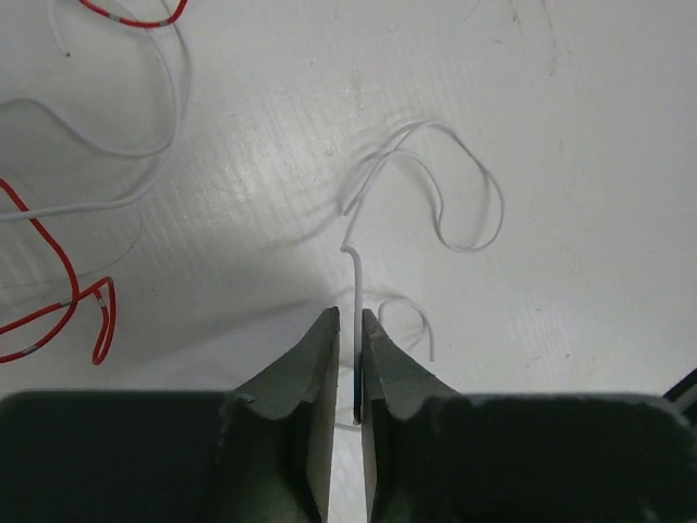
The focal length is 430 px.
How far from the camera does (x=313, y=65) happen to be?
0.469ft

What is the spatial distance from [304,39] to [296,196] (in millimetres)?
51

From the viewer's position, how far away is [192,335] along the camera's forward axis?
0.142 metres

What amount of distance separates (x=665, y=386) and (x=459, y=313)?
171 mm

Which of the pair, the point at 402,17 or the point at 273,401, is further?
the point at 402,17

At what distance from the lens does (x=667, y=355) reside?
0.253 meters

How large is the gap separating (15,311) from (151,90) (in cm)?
7.5

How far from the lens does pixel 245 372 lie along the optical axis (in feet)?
0.499

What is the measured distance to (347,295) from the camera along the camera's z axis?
0.534 feet

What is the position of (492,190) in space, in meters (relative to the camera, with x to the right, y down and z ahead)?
(0.060, -0.033, 0.181)

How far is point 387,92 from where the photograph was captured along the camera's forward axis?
15.5 cm

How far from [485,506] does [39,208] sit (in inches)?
5.41

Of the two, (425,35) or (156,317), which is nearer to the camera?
(156,317)

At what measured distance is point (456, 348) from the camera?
188 millimetres

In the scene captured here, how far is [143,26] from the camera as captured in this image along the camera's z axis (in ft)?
0.397

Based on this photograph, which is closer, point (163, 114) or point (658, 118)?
point (163, 114)

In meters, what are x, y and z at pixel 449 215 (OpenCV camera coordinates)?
(0.040, -0.022, 0.175)

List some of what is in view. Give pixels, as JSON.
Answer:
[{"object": "thin white cable", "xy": [471, 223]}]
